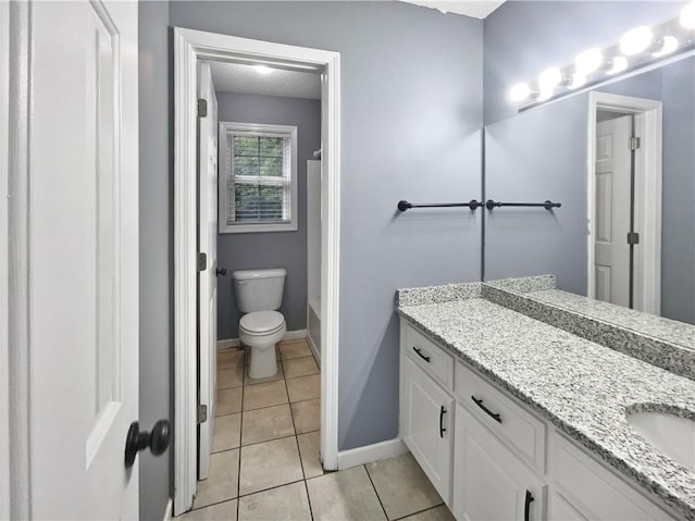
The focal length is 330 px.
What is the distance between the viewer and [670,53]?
43.4 inches

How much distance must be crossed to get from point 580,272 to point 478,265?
54cm

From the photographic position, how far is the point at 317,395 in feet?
8.00

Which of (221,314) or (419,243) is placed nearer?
(419,243)

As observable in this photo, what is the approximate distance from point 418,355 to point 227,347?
89.8 inches

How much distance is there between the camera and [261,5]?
148cm

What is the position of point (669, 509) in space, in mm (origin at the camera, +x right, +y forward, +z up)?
(598, 620, -462)

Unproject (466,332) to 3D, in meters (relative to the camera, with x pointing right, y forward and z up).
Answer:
(0.49, 1.38, -0.30)

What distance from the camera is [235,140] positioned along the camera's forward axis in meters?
3.18

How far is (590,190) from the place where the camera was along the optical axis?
1338mm

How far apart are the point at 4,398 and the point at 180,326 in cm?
129

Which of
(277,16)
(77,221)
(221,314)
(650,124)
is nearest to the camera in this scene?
(77,221)

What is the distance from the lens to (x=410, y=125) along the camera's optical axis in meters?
1.72

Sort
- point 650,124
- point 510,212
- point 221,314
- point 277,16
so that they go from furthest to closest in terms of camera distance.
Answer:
point 221,314
point 510,212
point 277,16
point 650,124

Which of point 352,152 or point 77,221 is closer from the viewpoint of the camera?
point 77,221

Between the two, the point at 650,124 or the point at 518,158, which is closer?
the point at 650,124

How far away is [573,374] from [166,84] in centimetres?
181

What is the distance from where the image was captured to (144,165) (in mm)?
1089

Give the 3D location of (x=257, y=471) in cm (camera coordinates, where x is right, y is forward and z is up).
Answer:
(-46, 170, -107)

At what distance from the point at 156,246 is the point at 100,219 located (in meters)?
0.83

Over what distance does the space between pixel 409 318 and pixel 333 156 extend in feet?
2.82

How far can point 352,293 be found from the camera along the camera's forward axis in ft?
5.56

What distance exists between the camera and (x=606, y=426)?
764mm
